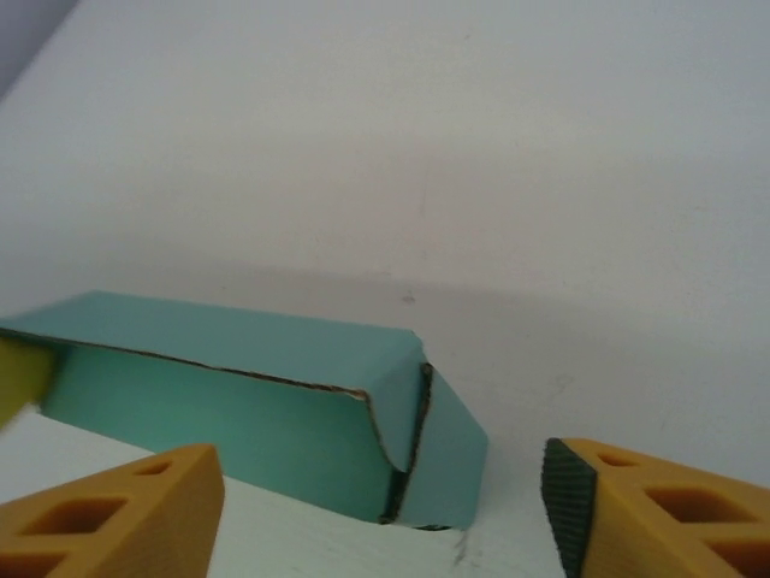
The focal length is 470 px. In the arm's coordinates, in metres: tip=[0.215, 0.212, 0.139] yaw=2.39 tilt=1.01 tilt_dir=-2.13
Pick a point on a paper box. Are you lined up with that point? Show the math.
Paper box: pixel (389, 426)
Where the gripper would land if lowered straight down: (472, 509)
Error right in the image ≈ -0.007 m
Error up in the image ≈ 0.013 m
Image right, in the arm's axes = (cos(yaw), sin(yaw)) = (cos(2.39), sin(2.39)) = (-0.731, 0.683)
Image up, in the arm's axes = (-sin(yaw), cos(yaw)) = (-0.683, -0.731)
Move = error right × image right + error up × image up = -0.007 × (-0.731, 0.683) + 0.013 × (-0.683, -0.731) = (-0.004, -0.014) m
Goal = tip + move = (0.215, 0.212) + (-0.004, -0.014) = (0.211, 0.198) m
Distance to move = √((-0.004)² + (-0.014)²) = 0.015 m
Lined up (within 0.02 m)? 0.015 < 0.02, so yes
